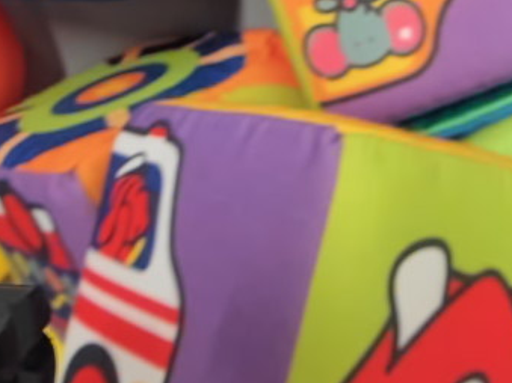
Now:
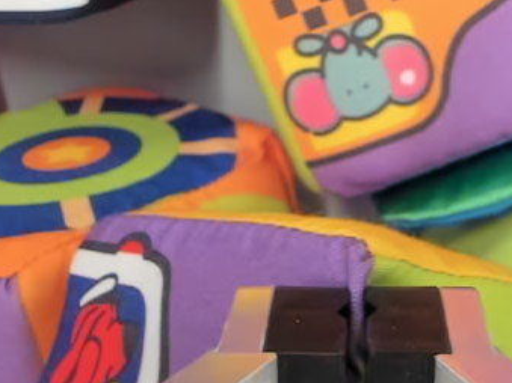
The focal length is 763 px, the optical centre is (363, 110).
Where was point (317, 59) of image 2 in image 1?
[332, 16]
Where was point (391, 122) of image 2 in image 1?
[391, 71]
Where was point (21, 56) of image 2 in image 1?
[74, 36]
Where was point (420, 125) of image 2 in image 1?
[414, 74]
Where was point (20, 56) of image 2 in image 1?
[73, 36]
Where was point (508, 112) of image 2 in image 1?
[489, 62]
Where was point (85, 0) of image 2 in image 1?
out of view
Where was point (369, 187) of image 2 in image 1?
hidden
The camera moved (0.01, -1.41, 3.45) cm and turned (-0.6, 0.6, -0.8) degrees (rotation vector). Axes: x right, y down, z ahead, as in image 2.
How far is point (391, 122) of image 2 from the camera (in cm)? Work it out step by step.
In image 1: (391, 71)
Lens distortion: small
With the camera's turn undone = (391, 71) rotated by (0.6, -0.6, 0.8) degrees = (384, 63)
Shift in y = 63 - 122 = -59 px
Pixels from centre = 63 - 110 = -47 px
Depth = (focal length * move down - pixels from centre * move ahead) / shift = (763 * (-1.41) - (-47) * 3.45) / (-59) = (-1075.83 - (-162.15)) / (-59) = -913.68 / (-59) = 15.5 cm
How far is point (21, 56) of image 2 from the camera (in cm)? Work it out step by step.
In image 1: (74, 36)
Lens distortion: small
With the camera's turn undone = (74, 36) rotated by (0.6, -0.6, 0.8) degrees = (66, 24)
Shift in x = 66 - 21 = 45 px
Pixels from centre = 66 - 363 = -297 px
Depth = (focal length * move right - pixels from centre * move ahead) / shift = (763 * 0.01 - (-297) * 3.45) / 45 = (7.63 - (-1024.65)) / 45 = 1032.28 / 45 = 22.9 cm
